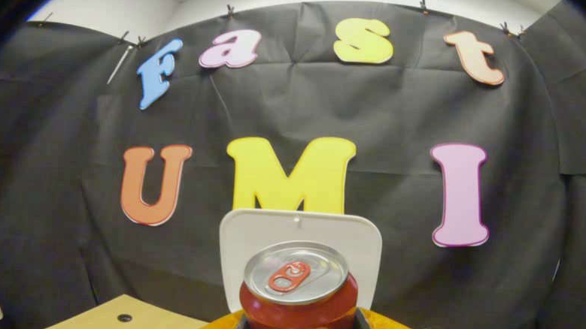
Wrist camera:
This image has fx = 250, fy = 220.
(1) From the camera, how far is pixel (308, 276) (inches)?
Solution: 4.3 inches
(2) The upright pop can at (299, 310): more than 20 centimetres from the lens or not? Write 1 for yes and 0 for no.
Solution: 0
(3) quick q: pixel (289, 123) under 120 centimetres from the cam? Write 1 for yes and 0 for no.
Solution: 1
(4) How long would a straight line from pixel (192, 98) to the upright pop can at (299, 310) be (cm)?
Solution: 81.5 centimetres
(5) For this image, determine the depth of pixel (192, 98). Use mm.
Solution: 748 millimetres
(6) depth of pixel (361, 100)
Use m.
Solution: 0.641 metres
